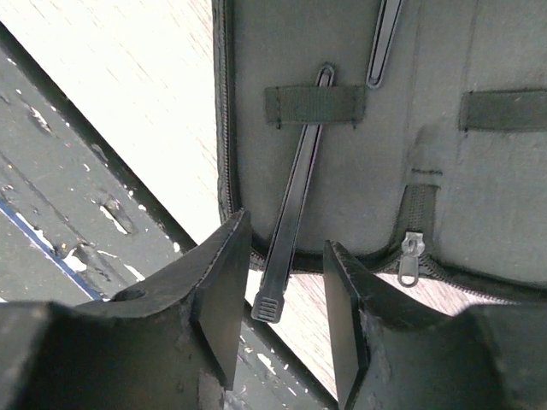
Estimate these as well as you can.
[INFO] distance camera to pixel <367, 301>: 8.2 cm
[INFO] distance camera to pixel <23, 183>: 19.5 cm
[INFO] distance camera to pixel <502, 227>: 17.6 cm
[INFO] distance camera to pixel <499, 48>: 14.8 cm
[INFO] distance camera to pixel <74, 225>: 20.1 cm
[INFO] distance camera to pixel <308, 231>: 18.8 cm
